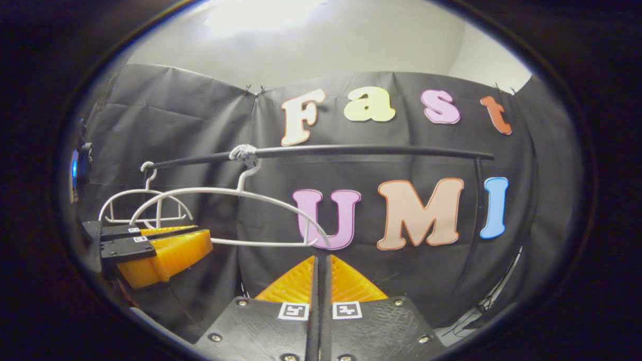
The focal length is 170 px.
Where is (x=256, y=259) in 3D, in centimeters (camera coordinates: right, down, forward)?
(-33.8, 45.8, 73.0)

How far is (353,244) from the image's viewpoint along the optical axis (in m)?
0.609

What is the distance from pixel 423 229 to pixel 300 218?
0.510 meters

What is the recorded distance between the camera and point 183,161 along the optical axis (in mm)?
284

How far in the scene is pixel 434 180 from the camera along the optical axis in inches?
20.70

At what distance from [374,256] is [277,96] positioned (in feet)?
4.064

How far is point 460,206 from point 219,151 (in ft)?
3.785

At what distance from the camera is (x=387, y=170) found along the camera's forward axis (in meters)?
0.605

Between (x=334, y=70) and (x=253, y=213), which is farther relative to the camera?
(x=334, y=70)

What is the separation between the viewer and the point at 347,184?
0.660 m

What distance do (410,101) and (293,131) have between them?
63.6 cm

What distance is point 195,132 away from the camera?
2.217ft

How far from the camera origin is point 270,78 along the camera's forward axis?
107.4 centimetres

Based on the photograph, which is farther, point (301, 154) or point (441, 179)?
point (441, 179)

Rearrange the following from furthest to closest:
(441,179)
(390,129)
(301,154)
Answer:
(390,129) → (441,179) → (301,154)

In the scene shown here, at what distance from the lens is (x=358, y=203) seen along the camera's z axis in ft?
2.053

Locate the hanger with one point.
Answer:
[222, 214]

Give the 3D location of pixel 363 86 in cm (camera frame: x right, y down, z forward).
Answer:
(23.4, -60.4, 79.0)
